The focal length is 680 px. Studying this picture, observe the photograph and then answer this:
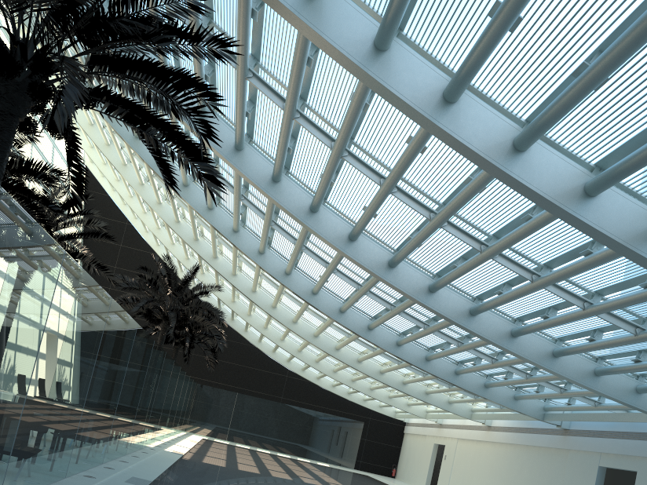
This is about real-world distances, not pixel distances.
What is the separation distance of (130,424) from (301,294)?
22.5 ft

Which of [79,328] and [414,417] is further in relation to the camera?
[414,417]

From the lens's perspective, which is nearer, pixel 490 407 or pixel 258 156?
pixel 258 156

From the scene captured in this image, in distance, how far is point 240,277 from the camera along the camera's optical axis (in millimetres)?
25719

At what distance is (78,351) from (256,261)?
11.4 m

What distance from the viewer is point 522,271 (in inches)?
437

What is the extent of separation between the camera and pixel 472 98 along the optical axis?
811 cm

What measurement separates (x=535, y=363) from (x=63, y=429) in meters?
9.35

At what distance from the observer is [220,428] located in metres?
35.1

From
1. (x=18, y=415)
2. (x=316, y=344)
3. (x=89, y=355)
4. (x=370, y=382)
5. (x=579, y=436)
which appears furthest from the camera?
(x=370, y=382)

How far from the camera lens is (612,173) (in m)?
7.50

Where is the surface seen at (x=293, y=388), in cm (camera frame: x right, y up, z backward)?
(-168, -809, -3738)

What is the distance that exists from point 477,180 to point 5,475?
6.56 m

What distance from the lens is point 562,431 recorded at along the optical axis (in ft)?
66.0

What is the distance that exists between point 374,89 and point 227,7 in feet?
11.7

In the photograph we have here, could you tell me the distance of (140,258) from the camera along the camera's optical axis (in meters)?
38.0

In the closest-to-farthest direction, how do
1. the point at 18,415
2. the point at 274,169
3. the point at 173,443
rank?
1. the point at 18,415
2. the point at 274,169
3. the point at 173,443

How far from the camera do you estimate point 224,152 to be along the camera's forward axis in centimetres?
1398

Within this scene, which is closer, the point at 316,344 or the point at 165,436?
the point at 165,436

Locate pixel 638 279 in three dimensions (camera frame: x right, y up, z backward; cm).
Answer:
(456, -55, -1008)

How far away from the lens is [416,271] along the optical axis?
45.7ft

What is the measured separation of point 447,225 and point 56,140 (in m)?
26.1

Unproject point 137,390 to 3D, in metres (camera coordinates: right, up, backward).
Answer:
(-3.97, -3.11, -14.16)
